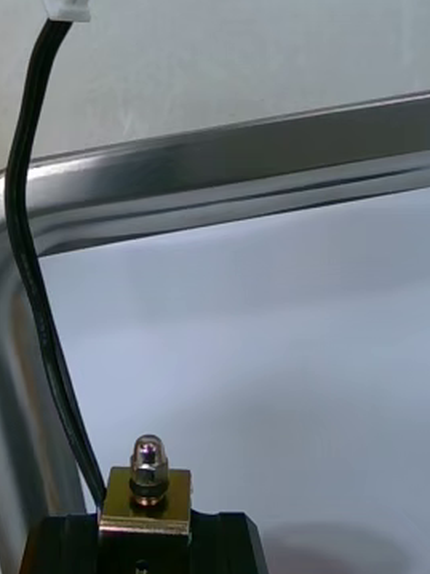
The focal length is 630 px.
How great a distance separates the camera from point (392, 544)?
0.190 metres

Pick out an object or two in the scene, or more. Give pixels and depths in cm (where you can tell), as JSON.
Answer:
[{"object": "metal tray", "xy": [258, 147], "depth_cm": 13.3}, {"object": "black cable", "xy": [35, 267]}]

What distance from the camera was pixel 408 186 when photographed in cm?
17.0

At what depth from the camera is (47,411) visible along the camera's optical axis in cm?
16.4

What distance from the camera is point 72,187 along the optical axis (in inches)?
5.12

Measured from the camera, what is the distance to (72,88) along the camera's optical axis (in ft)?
0.508

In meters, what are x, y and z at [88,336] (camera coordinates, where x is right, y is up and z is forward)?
(-0.033, -0.013, 0.165)

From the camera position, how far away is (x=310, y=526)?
18.5 centimetres

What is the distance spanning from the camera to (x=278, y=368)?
175mm

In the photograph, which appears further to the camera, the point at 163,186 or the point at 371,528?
the point at 371,528

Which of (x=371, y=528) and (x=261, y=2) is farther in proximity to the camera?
(x=371, y=528)

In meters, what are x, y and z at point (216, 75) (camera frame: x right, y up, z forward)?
(0.000, 0.055, 0.160)

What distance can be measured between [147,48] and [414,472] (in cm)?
13.7

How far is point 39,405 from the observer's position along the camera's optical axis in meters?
0.163

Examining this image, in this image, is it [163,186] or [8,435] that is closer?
[163,186]

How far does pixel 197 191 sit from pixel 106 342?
53mm

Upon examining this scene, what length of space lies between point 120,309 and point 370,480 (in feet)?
0.280
